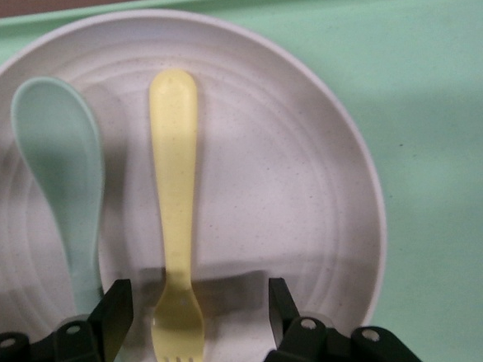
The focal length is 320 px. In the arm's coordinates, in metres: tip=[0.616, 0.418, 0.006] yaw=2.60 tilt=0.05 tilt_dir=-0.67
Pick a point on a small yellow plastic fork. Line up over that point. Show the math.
Small yellow plastic fork: at (178, 326)
Going straight down, the gripper lands at: (200, 290)
Gap right in the image ~ -0.009 m
Gap up in the image ~ -0.012 m
Image right, in the arm's axes = (cos(yaw), sin(yaw)) = (cos(2.60), sin(2.60)) = (-0.857, 0.516)
Image up, in the arm's axes = (-sin(yaw), cos(yaw)) = (-0.516, -0.857)
Move = gap right * image right + gap up * image up = -0.009 * (-0.857, 0.516) + (-0.012) * (-0.516, -0.857) = (0.014, 0.006) m
New position = tip + move = (0.616, 0.418) + (0.014, 0.006) = (0.630, 0.424) m
Length of the move = sqrt(0.014**2 + 0.006**2) = 0.015 m
Lined up to begin with (within 0.02 m)? 0.015 < 0.02, so yes
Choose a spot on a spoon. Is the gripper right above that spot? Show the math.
Spoon: at (55, 129)
Going straight down, the gripper lands at: (200, 290)
Gap right in the image ~ -0.061 m
Gap up in the image ~ 0.082 m
Image right, in the arm's axes = (cos(yaw), sin(yaw)) = (cos(2.60), sin(2.60)) = (-0.857, 0.516)
Image up, in the arm's axes = (-sin(yaw), cos(yaw)) = (-0.516, -0.857)
Move = gap right * image right + gap up * image up = -0.061 * (-0.857, 0.516) + 0.082 * (-0.516, -0.857) = (0.010, -0.102) m
New position = tip + move = (0.616, 0.418) + (0.010, -0.102) = (0.626, 0.316) m
Length of the move = sqrt(0.010**2 + (-0.102)**2) = 0.102 m
Lined up (within 0.02 m)? 0.102 >= 0.02, so no
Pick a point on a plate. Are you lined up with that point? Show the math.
Plate: at (289, 205)
Going straight down, the gripper lands at: (200, 290)
Gap right in the image ~ 0.046 m
Gap up in the image ~ 0.044 m
Image right, in the arm's axes = (cos(yaw), sin(yaw)) = (cos(2.60), sin(2.60)) = (-0.857, 0.516)
Image up, in the arm's axes = (-sin(yaw), cos(yaw)) = (-0.516, -0.857)
Move = gap right * image right + gap up * image up = 0.046 * (-0.857, 0.516) + 0.044 * (-0.516, -0.857) = (-0.062, -0.014) m
New position = tip + move = (0.616, 0.418) + (-0.062, -0.014) = (0.554, 0.404) m
Length of the move = sqrt((-0.062)**2 + (-0.014)**2) = 0.064 m
Lined up (within 0.02 m)? 0.064 >= 0.02, so no
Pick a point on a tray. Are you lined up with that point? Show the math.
Tray: at (392, 43)
Going straight down, the gripper lands at: (200, 290)
Gap right in the image ~ 0.094 m
Gap up in the image ~ 0.122 m
Image right, in the arm's axes = (cos(yaw), sin(yaw)) = (cos(2.60), sin(2.60)) = (-0.857, 0.516)
Image up, in the arm's axes = (-sin(yaw), cos(yaw)) = (-0.516, -0.857)
Move = gap right * image right + gap up * image up = 0.094 * (-0.857, 0.516) + 0.122 * (-0.516, -0.857) = (-0.144, -0.056) m
New position = tip + move = (0.616, 0.418) + (-0.144, -0.056) = (0.472, 0.362) m
Length of the move = sqrt((-0.144)**2 + (-0.056)**2) = 0.155 m
Lined up (within 0.02 m)? 0.155 >= 0.02, so no
